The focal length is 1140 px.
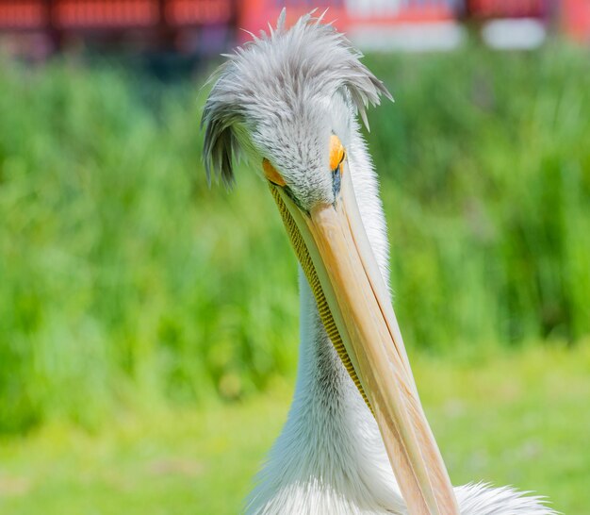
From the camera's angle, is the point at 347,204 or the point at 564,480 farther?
the point at 564,480

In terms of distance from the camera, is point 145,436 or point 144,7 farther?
point 144,7

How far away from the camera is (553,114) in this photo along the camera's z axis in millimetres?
9445

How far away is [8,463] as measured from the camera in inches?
280

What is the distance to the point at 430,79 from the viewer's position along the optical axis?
1096 cm

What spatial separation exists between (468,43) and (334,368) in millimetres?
9371

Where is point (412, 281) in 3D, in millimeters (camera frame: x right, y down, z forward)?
(880, 180, 8523)

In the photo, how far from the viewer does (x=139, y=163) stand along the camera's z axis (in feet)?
31.2

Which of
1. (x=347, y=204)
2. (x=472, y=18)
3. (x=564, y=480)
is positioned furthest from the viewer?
(x=472, y=18)

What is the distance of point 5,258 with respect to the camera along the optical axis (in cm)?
779

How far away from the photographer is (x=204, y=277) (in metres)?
8.24

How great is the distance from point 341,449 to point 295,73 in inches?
41.5

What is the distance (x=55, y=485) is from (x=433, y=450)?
418cm

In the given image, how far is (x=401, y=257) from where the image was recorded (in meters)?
8.62

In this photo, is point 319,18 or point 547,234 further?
point 547,234

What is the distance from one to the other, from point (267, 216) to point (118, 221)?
1137 millimetres

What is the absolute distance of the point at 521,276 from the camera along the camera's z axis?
8609 millimetres

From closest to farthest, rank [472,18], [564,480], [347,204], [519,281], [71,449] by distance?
[347,204]
[564,480]
[71,449]
[519,281]
[472,18]

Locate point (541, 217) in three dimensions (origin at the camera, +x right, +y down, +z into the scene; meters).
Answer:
(1.85, -0.30, 8.51)

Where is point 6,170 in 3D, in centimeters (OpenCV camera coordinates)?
(-234, -71, 921)

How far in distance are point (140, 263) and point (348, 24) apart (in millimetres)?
9311

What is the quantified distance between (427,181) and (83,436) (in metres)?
3.88

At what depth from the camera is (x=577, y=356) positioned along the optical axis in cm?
809
